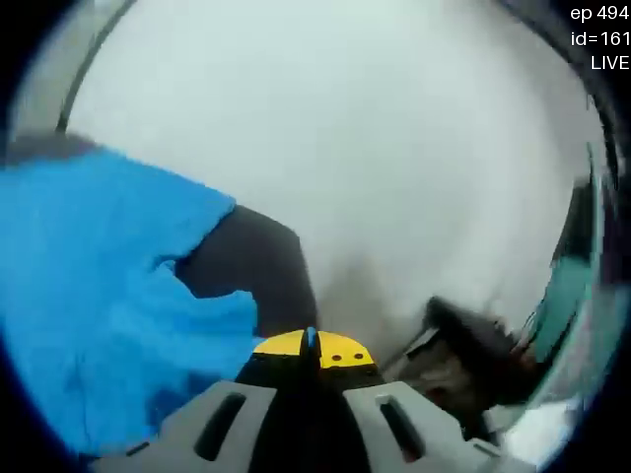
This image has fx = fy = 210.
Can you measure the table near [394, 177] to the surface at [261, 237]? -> About 0.458m
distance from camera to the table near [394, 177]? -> About 0.621m
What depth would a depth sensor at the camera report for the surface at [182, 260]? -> About 0.226m
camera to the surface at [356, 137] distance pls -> About 0.565m
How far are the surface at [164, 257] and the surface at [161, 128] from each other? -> About 0.534m
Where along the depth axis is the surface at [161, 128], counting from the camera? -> About 0.461m
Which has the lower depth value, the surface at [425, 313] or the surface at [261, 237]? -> The surface at [261, 237]
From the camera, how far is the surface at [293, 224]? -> About 0.632m
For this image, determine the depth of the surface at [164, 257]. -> About 0.205m
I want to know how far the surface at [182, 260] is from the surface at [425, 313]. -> About 1.008m
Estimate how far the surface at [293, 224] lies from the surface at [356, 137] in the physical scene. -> About 0.329m
